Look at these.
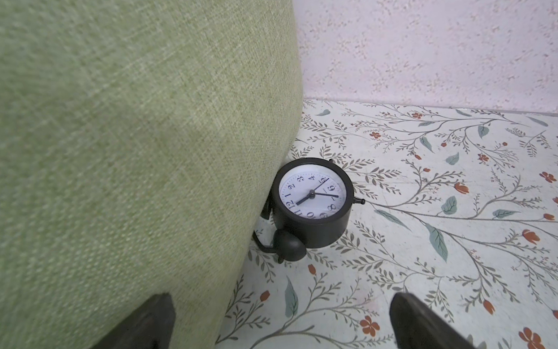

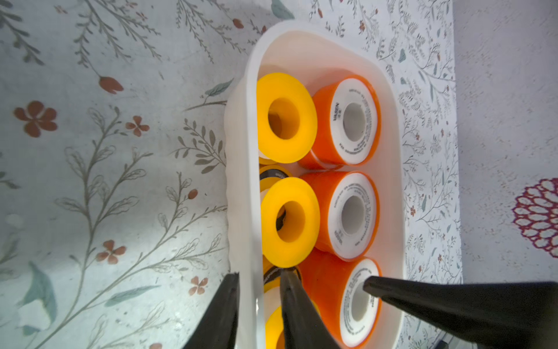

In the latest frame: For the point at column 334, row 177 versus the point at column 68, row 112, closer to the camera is the point at column 68, row 112.
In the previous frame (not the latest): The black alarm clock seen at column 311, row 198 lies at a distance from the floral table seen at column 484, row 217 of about 19.4 cm.
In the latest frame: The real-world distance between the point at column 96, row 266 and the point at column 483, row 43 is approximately 80.9 cm.
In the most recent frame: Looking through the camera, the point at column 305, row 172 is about 18.6 cm away.
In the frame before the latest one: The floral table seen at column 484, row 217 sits 25.9 cm from the camera.
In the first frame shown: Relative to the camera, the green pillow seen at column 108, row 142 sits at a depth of 8.5 cm.
